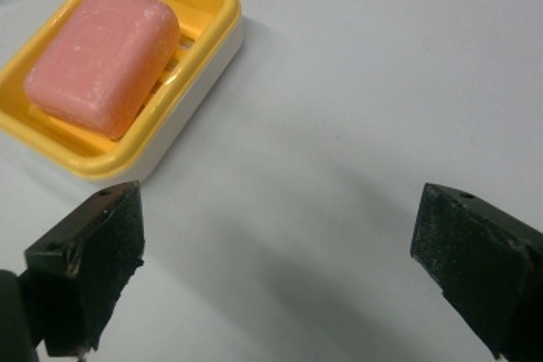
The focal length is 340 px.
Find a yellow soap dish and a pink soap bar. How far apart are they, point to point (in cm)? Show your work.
Yellow soap dish: pixel (75, 152), depth ≈ 16.0 cm
Pink soap bar: pixel (98, 70), depth ≈ 16.2 cm
Gap in the image plane ≈ 4.1 cm
Depth gap = 16.2 - 16.0 = 0.2 cm
Total distance = √(gap in the image plane² + depth gap²) = √(4.1² + 0.2²) = 4.1 cm
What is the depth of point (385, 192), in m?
0.171
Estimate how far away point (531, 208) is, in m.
0.162
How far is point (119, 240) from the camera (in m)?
0.082
